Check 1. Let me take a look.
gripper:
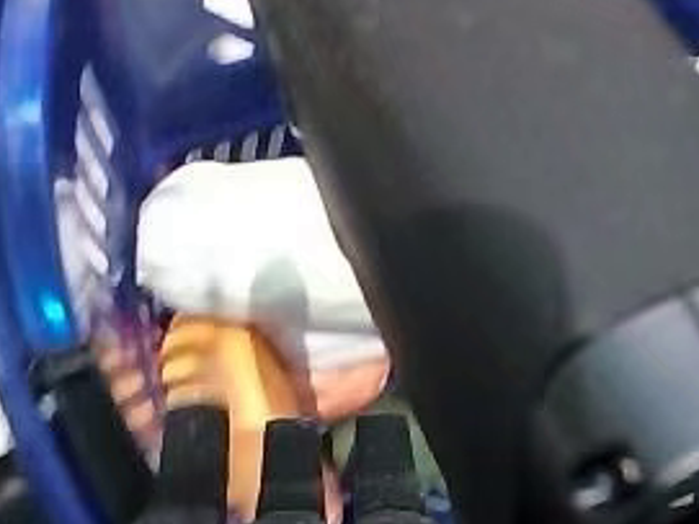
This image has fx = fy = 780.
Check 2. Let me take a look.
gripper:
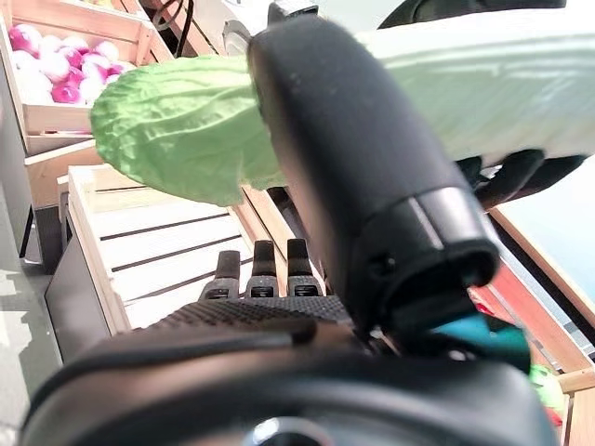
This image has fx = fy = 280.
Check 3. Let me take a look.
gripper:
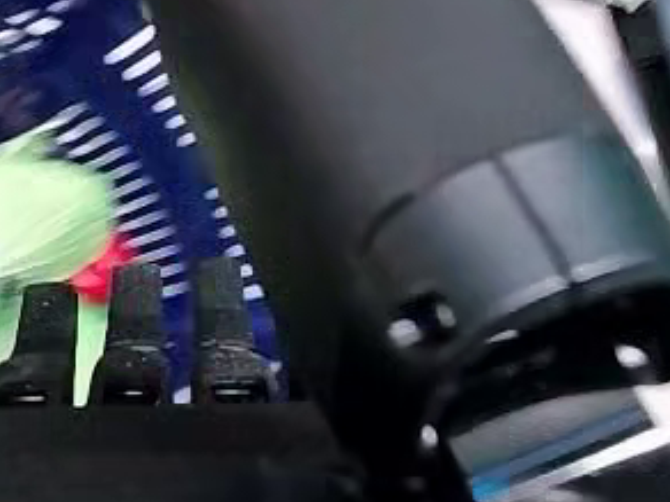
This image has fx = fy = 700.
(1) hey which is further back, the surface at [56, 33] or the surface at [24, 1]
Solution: the surface at [56, 33]
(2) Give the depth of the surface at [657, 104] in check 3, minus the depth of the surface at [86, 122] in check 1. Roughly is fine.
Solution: 1314 mm
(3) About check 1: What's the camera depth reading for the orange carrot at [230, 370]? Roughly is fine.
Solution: 349 mm
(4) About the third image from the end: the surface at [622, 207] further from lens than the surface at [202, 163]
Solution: no
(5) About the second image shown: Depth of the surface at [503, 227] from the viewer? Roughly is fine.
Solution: 783 mm
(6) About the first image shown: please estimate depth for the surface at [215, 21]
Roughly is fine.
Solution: 316 mm
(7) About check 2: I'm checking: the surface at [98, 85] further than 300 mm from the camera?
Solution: yes
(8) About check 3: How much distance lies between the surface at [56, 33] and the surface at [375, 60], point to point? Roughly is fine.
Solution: 378 mm
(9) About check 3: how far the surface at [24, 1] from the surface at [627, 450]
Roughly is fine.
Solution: 345 mm
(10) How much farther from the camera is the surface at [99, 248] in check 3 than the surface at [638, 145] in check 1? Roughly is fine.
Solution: 416 mm
